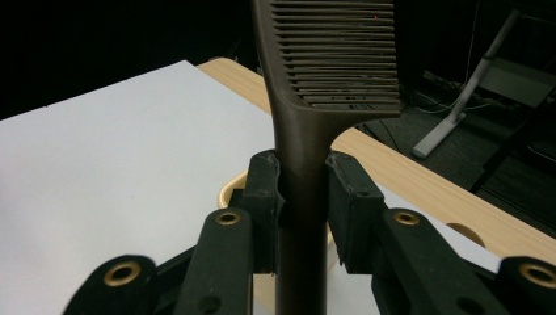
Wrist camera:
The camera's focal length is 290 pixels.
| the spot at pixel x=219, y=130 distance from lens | 16 inches |
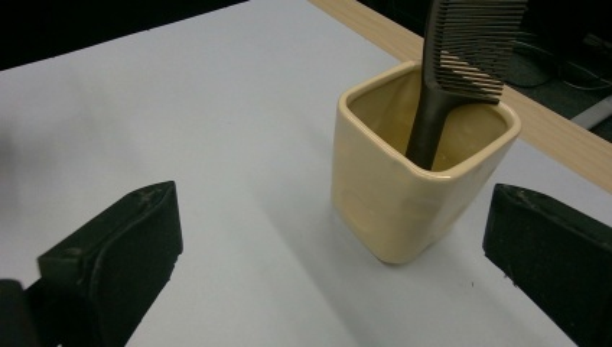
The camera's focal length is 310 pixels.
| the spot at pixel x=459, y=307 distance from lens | 8 inches |
